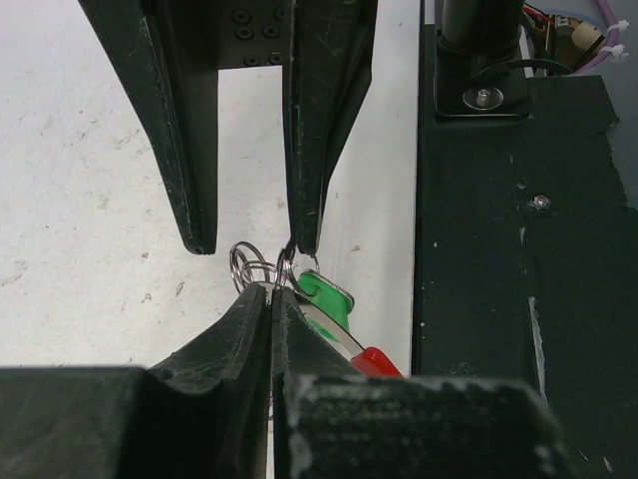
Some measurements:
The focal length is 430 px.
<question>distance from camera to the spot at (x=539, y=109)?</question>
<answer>34.9 cm, roughly.</answer>
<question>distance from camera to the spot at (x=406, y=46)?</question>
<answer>41.7 cm, roughly.</answer>
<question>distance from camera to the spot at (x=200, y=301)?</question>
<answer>28.6 cm, roughly.</answer>
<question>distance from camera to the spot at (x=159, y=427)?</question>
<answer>4.1 cm, roughly.</answer>
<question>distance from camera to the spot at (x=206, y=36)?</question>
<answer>15.4 cm, roughly.</answer>
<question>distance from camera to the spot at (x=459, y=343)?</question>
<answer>25.1 cm, roughly.</answer>
